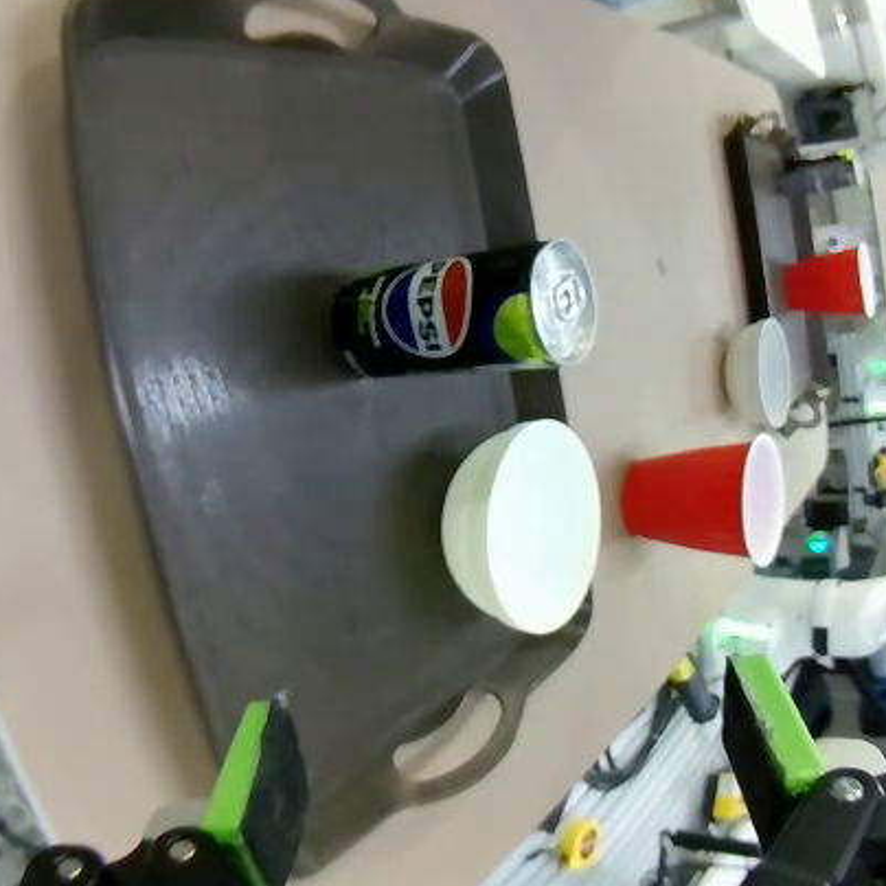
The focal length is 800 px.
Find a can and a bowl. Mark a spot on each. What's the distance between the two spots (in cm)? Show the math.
Can: at (455, 312), depth ≈ 31.5 cm
Bowl: at (523, 523), depth ≈ 39.8 cm
Offset across the image ≈ 10.3 cm
Depth offset = 39.8 - 31.5 = 8.3 cm
Distance = √(offset across the image² + depth offset²) = √(10.3² + 8.3²) = 13.2 cm
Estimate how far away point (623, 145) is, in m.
0.648
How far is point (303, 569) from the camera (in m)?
0.347
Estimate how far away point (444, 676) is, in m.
0.421
